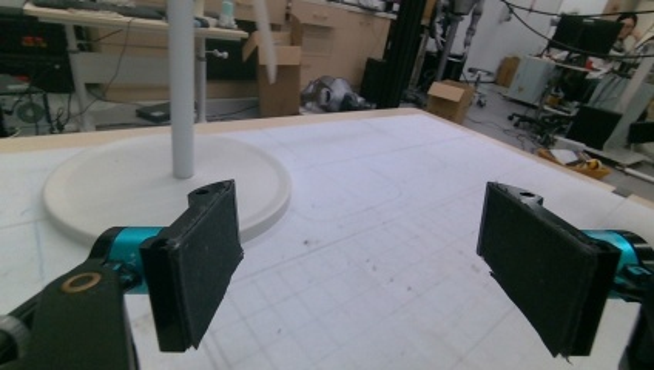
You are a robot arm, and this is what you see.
Q1. The spot at (286, 245) is how far from the camera? Answer in m.
A1. 0.27 metres.

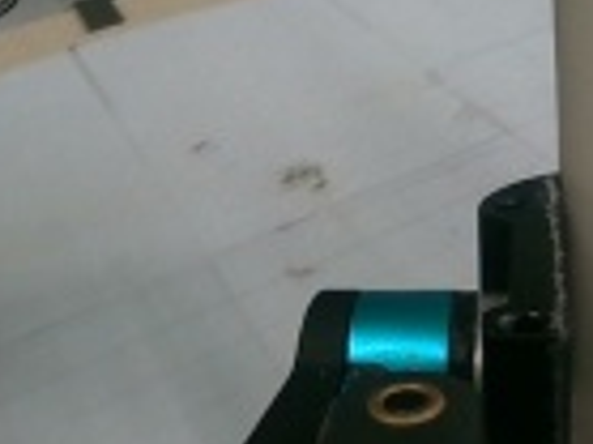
Q2. The spot at (578, 19) is how far from the camera? Answer in m.
A2. 0.09 metres.

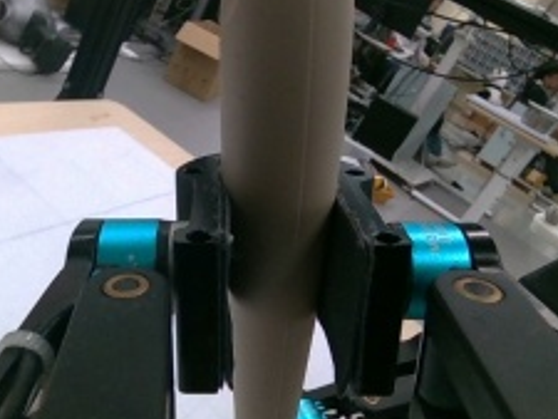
Q3. The spot at (457, 159) is how far from the camera? Answer in m.
A3. 5.04 metres.

